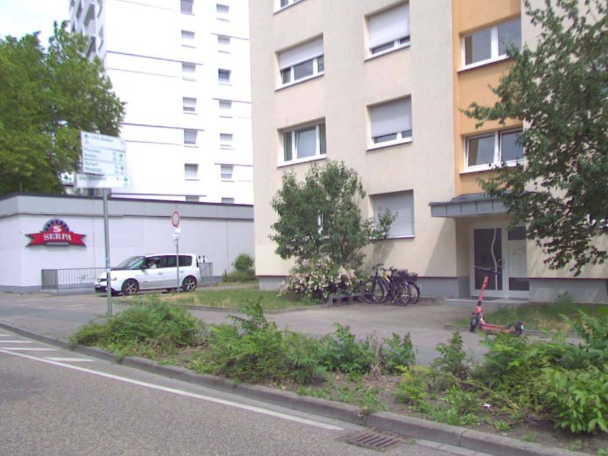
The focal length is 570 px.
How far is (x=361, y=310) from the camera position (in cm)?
1594

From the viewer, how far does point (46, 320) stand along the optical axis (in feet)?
54.8

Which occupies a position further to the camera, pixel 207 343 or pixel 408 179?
pixel 408 179

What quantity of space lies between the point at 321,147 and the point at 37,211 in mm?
14221

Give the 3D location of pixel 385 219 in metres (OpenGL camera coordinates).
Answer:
(2.50, 0.26, -17.49)

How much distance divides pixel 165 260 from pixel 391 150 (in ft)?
40.4

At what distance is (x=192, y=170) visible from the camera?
1965 inches

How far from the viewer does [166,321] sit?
10.2 m

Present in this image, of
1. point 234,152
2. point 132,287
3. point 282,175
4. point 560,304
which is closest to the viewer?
point 560,304

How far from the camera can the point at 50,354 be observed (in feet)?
36.0

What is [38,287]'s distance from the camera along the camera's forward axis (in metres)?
26.3

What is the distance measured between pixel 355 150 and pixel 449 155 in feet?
11.2

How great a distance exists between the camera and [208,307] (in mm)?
17082

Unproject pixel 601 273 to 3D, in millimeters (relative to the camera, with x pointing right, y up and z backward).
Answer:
(6860, -1016, -13147)

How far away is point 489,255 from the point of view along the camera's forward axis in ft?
52.6

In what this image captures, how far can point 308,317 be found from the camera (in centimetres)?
1462

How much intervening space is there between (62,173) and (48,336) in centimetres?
2369

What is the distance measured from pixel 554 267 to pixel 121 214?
2165cm

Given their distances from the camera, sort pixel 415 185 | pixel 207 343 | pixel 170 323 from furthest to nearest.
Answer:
pixel 415 185 > pixel 170 323 > pixel 207 343

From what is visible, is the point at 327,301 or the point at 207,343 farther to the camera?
the point at 327,301

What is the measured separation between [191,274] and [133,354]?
16777 mm

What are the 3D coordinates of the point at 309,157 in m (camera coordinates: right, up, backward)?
(0.20, 2.44, -20.84)

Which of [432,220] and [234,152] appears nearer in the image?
[432,220]
